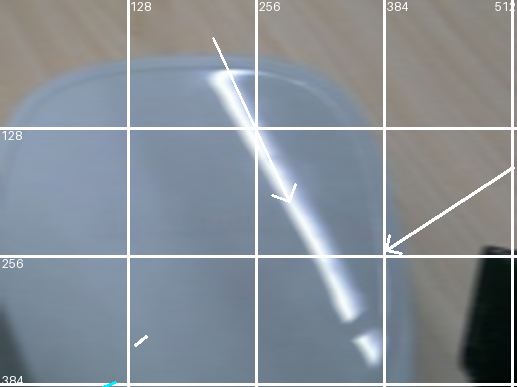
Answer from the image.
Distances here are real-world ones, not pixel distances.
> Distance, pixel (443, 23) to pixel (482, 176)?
8.1 centimetres or so.
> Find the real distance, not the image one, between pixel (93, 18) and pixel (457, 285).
Just about 19.9 centimetres.
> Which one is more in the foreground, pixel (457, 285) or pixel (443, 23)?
That's pixel (457, 285).
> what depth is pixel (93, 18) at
Somewhere near 25.7 centimetres.
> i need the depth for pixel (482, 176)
24.5 centimetres, roughly.
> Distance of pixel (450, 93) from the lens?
About 26.2 centimetres from the camera.
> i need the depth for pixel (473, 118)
Around 25.7 centimetres.
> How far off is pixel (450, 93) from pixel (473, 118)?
Roughly 1.5 centimetres in a straight line.
